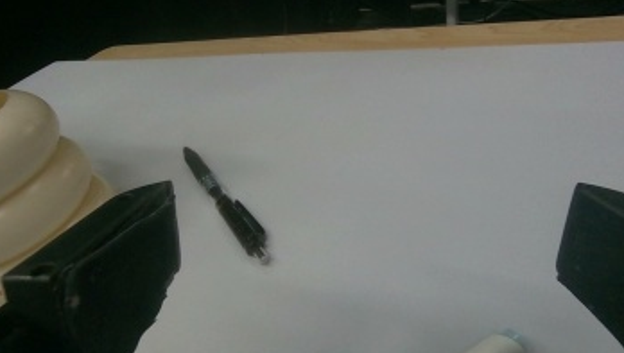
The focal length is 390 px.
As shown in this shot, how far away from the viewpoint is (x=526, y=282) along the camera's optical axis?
170mm

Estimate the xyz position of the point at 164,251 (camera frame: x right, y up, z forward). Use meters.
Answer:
(-0.029, -0.015, 0.077)

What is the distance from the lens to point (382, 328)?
0.17 m

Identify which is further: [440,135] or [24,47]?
[24,47]

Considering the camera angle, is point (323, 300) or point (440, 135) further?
point (440, 135)

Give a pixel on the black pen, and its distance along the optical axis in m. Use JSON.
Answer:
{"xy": [225, 205], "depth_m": 0.249}

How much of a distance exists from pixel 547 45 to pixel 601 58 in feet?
0.14

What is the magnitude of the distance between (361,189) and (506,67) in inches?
6.72

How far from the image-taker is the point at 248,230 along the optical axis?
22.8 centimetres

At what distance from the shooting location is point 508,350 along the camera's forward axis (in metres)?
0.14

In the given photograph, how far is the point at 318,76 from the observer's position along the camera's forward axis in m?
0.37

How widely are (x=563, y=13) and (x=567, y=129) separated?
5.788 feet

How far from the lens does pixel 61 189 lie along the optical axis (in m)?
0.23

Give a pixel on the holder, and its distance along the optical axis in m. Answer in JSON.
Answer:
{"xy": [2, 183], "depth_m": 0.201}

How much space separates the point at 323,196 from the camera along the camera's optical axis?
24.5 cm

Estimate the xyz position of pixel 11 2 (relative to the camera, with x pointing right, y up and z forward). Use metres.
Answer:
(-0.580, 0.337, 0.772)

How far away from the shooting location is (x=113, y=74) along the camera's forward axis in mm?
520

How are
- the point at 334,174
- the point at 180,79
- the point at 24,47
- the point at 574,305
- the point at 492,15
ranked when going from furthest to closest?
the point at 492,15
the point at 24,47
the point at 180,79
the point at 334,174
the point at 574,305

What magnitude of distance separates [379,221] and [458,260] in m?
0.05
